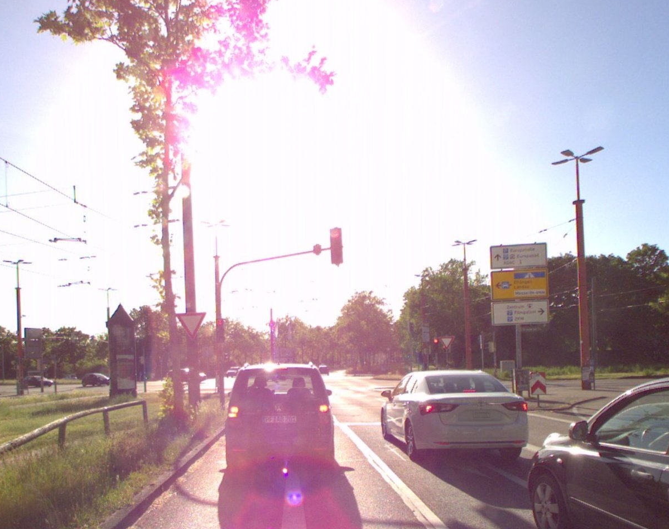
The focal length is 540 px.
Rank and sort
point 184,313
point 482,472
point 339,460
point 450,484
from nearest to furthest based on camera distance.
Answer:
point 450,484 < point 482,472 < point 339,460 < point 184,313

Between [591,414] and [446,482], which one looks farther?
[446,482]

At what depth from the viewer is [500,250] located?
23.6 meters

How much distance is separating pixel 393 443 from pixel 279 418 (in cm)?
360

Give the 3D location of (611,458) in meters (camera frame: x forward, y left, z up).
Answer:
(4.00, -1.99, -1.40)

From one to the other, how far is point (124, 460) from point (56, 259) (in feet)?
57.0

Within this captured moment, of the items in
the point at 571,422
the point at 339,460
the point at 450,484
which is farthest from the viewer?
the point at 339,460

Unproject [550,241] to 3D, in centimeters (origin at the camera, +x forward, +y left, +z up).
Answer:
(2346, -848, 75)

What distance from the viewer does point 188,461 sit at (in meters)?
7.81

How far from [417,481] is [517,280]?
17.6 meters

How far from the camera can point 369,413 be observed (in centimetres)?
1759

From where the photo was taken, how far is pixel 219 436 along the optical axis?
1115cm

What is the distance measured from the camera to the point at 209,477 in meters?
7.30

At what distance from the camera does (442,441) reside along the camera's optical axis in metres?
8.08

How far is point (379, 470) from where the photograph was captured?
7.63 metres

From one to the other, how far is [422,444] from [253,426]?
268 centimetres

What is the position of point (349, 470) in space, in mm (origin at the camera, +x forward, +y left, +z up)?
(7646, -206, -2973)

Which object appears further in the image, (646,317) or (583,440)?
(646,317)

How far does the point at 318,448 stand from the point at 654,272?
235 ft

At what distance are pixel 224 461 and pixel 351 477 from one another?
2393 millimetres

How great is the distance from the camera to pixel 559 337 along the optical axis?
68.1m

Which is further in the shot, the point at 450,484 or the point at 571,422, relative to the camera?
the point at 450,484

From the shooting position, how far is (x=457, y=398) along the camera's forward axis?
324 inches
